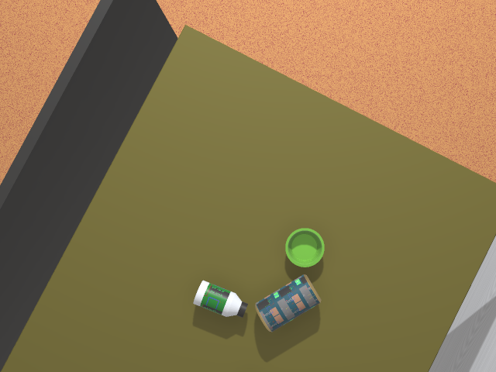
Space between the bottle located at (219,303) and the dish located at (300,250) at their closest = 12.3 cm
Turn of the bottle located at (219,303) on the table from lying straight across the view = 22 degrees
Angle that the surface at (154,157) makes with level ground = 0 degrees
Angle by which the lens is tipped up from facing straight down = 4 degrees
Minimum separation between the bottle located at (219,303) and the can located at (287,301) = 1.5 cm
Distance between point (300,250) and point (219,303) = 19.7 cm
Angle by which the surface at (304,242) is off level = 0 degrees
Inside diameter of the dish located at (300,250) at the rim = 7.0 cm
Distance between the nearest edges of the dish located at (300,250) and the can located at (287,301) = 1.4 cm
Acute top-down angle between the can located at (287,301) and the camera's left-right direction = 31 degrees
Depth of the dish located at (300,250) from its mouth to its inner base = 2.5 cm
